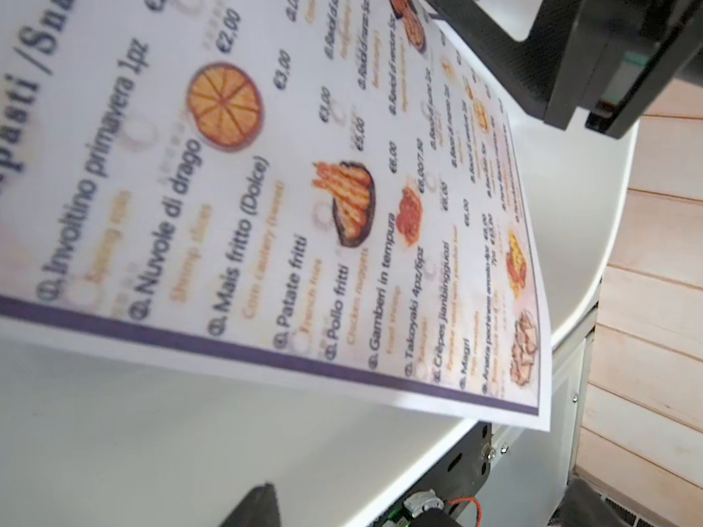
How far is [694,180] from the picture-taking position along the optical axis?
33.0 cm

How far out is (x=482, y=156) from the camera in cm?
16.2

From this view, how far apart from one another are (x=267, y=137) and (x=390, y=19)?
6.9 cm

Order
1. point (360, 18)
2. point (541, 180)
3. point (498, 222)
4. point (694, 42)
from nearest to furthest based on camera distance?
1. point (694, 42)
2. point (360, 18)
3. point (498, 222)
4. point (541, 180)

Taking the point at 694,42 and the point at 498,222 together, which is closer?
the point at 694,42

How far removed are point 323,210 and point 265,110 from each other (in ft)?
0.081

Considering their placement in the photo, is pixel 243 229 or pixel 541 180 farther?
pixel 541 180

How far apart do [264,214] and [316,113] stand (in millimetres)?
31

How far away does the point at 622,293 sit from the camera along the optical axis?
41.4cm

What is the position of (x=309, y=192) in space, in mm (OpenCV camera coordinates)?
(-9, -16, 106)

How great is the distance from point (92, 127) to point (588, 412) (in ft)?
1.846

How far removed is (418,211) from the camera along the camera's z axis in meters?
0.129

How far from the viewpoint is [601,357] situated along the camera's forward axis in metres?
0.458

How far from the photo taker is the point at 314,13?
11.9cm

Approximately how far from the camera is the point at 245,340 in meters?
0.089

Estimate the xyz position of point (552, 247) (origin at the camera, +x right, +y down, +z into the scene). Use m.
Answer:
(0.095, -0.007, 0.195)

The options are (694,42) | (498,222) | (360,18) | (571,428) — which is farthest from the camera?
(571,428)

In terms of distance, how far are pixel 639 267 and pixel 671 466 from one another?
22.4 cm

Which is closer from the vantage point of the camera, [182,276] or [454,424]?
[182,276]

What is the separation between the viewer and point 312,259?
0.102 meters

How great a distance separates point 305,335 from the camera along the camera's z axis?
96 mm

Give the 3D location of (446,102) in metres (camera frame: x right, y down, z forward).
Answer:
(0.035, -0.054, 0.154)

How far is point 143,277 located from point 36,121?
2.8 cm
